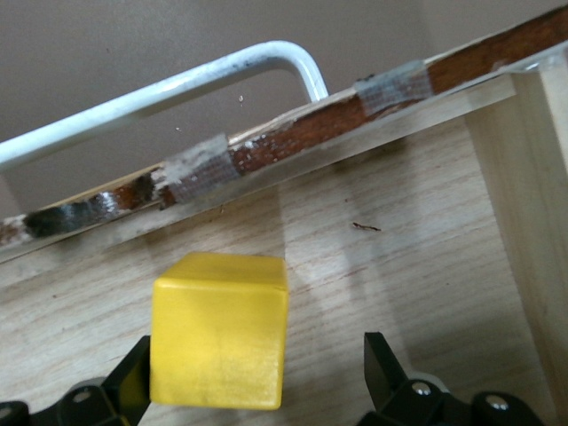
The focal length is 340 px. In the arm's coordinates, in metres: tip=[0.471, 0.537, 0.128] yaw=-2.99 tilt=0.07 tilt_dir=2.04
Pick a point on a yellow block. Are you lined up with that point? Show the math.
Yellow block: pixel (219, 305)
Where the gripper would land: (263, 339)
Gap right in the image ≈ -0.014 m
Gap up in the image ≈ 0.033 m
Image right, in the arm's axes = (cos(yaw), sin(yaw)) = (cos(-2.99), sin(-2.99)) = (-0.989, -0.151)
Image up, in the arm's axes = (-sin(yaw), cos(yaw)) = (0.151, -0.989)
Move = gap right × image right + gap up × image up = -0.014 × (-0.989, -0.151) + 0.033 × (0.151, -0.989) = (0.019, -0.031) m
New position = tip + move = (0.471, 0.537) + (0.019, -0.031) = (0.490, 0.506) m
Length of the move = √(0.019² + (-0.031)²) = 0.036 m
Lined up (within 0.02 m)? 0.036 ≥ 0.02, so no
